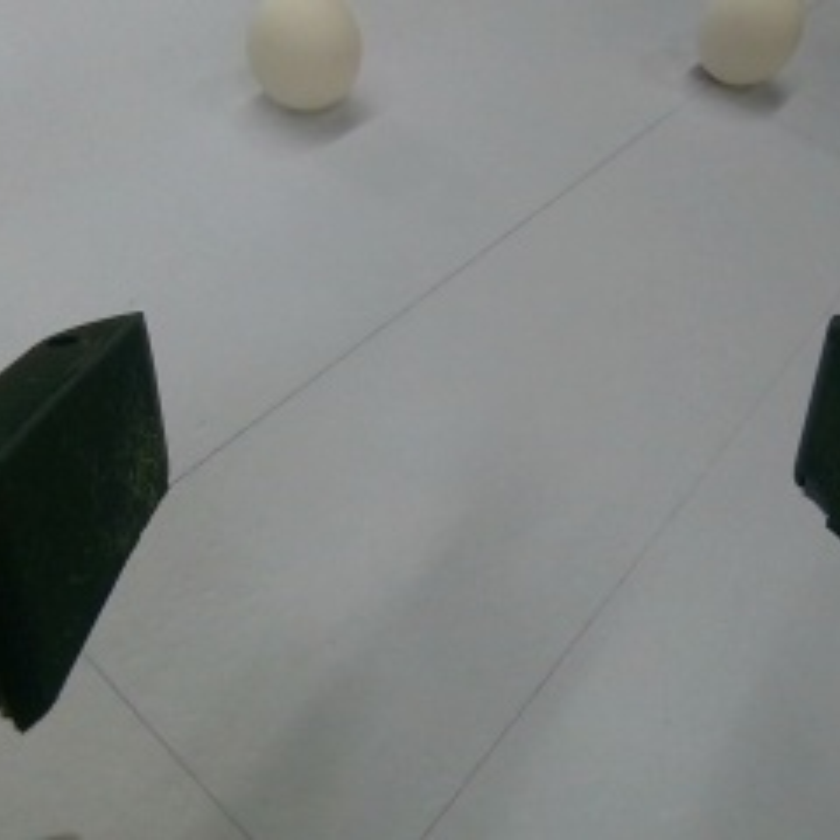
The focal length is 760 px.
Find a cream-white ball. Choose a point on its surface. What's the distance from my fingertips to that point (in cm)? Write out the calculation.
Where the fingertips would meet: pixel (466, 387), depth ≈ 10.8 cm
Cream-white ball: pixel (292, 50), depth ≈ 24.9 cm
Forward = object depth - fingertip depth = 24.9 - 10.8 = 14.1 cm
Right of the fingertips ≈ -5.1 cm
Down from the fingertips ≈ -11.7 cm
Total distance = √(forward² + right² + down²) = √(14.1² + (-5.1)² + (-11.7)²) = 19.0 cm
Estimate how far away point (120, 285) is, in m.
0.211
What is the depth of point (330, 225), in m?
0.235
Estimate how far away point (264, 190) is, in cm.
24.2
